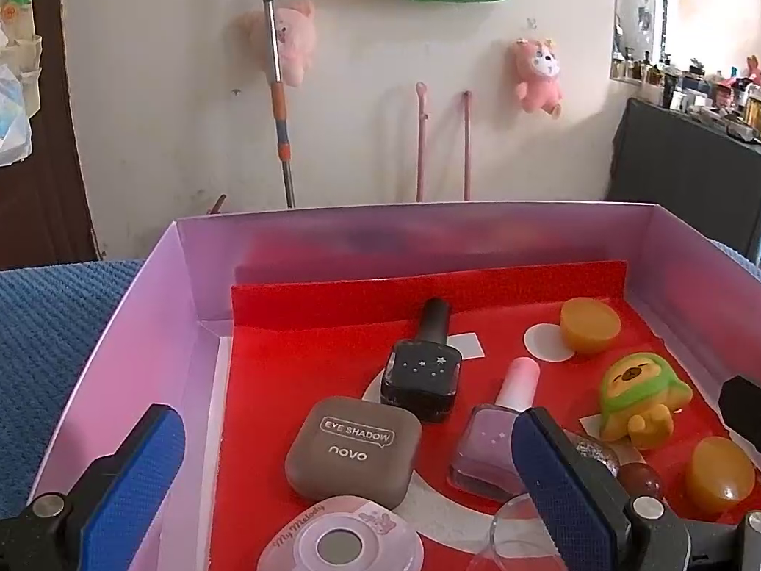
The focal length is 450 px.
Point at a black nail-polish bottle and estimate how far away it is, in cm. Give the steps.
Position in the image: (420, 381)
Edge pixels: (394, 346), (459, 370)
Span in the image = √((459 − 394)² + (370 − 346)²) = 69 px
Real span ≈ 3.2 cm
Distance = focal length × real span / span in the image = 450 × 3.2 / 69 = 20.9 cm
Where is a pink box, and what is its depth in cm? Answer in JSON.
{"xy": [163, 347], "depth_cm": 19.8}
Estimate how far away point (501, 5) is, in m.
1.088
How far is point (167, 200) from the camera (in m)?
1.320
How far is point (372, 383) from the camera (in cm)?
21.8
